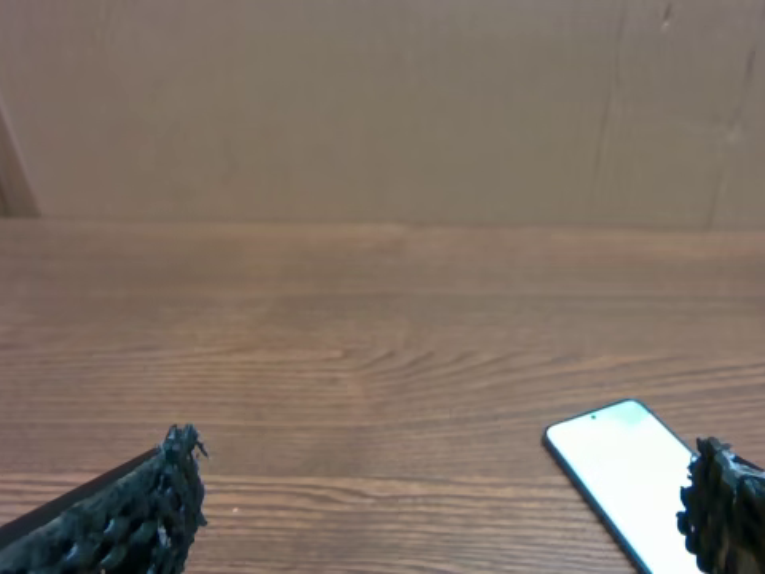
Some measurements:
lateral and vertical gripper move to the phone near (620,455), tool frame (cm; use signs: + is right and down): [+10, +15]
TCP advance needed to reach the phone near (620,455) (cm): 16
